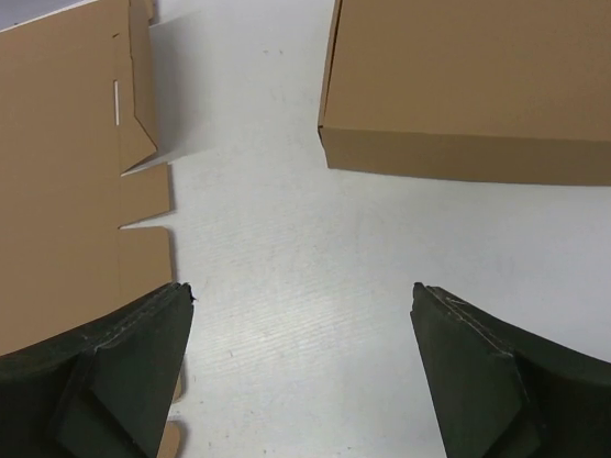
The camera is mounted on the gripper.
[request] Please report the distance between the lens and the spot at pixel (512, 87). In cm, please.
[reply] ~32.1 centimetres
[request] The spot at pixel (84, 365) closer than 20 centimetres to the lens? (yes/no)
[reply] yes
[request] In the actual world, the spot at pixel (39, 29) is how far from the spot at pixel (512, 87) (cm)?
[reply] ~54.5 centimetres
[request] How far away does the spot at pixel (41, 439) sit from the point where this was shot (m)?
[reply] ~0.063 metres
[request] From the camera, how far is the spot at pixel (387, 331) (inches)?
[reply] ~14.0 inches
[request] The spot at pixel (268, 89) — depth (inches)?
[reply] ~17.2 inches
